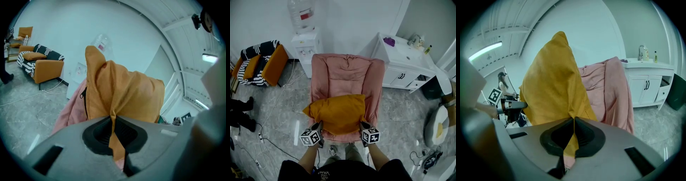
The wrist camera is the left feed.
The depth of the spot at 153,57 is 110.7 cm.
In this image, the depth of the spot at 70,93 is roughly 85.3 cm.
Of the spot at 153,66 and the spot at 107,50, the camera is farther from the spot at 153,66.
